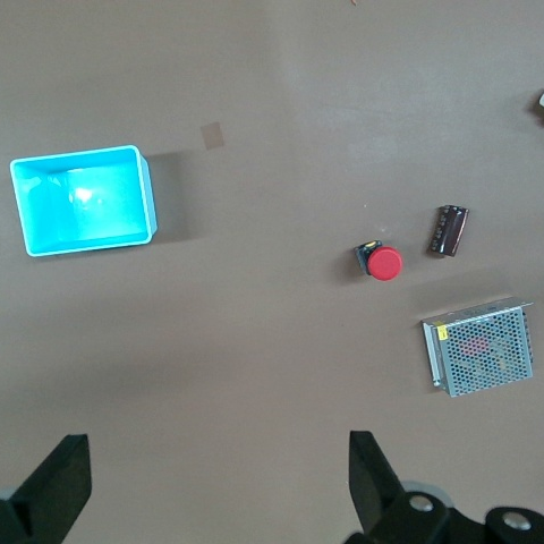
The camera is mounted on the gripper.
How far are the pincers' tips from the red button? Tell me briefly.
The straight-line distance between the gripper tips and the red button is 15.1 inches.
